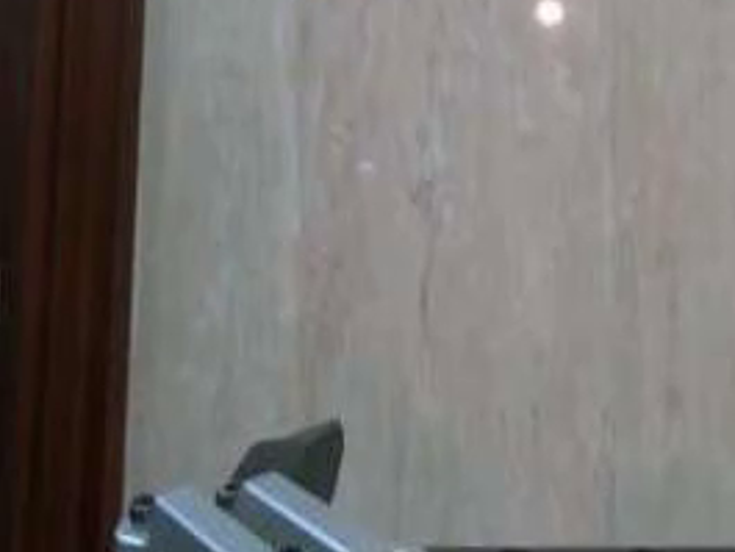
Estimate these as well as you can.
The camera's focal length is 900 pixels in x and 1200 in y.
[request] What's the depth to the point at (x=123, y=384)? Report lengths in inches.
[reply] 19 inches.
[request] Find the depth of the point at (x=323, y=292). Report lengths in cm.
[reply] 47 centimetres.
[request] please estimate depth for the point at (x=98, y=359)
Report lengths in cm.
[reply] 48 centimetres.
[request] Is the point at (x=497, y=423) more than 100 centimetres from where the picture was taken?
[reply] No.
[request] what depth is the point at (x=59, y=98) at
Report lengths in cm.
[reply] 50 centimetres.
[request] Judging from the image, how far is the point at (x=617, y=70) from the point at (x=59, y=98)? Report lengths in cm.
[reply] 29 centimetres.
